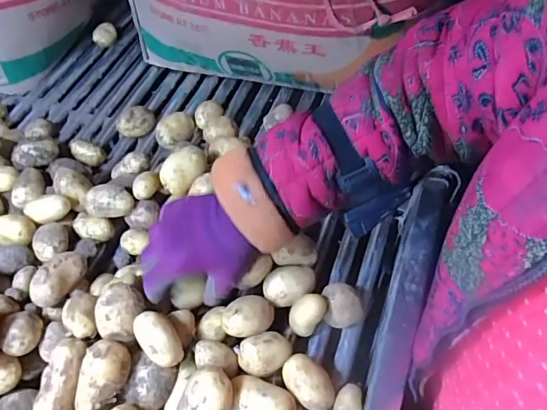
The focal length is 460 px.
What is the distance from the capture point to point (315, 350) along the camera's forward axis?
18.19 inches

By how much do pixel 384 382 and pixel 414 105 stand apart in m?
0.236

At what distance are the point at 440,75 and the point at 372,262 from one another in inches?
9.19

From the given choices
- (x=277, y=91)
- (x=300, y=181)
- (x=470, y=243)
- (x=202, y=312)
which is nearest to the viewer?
(x=470, y=243)

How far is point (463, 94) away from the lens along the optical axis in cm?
32.2

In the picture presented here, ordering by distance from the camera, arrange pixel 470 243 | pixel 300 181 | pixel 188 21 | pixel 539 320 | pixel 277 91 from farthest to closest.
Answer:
pixel 277 91
pixel 188 21
pixel 300 181
pixel 470 243
pixel 539 320

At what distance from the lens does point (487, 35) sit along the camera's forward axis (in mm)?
298

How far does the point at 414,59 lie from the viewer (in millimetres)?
353

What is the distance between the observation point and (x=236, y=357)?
443 mm

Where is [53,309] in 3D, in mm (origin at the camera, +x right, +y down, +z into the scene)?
(-221, 105, 462)

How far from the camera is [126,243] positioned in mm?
516

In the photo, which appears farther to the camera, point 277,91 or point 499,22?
point 277,91

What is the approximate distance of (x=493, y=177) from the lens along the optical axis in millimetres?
253

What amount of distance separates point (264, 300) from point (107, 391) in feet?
0.531

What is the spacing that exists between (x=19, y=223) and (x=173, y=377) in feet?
0.782

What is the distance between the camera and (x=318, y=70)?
1.910 feet

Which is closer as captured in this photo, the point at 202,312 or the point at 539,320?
the point at 539,320

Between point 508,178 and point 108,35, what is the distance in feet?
2.304

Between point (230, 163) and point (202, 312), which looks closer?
point (230, 163)

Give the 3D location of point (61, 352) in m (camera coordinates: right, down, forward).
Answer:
(-0.188, 0.131, 0.409)

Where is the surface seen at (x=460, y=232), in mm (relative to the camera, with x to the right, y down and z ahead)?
(115, 17, 285)

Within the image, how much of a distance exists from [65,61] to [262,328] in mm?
564

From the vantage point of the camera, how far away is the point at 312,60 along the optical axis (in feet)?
1.876
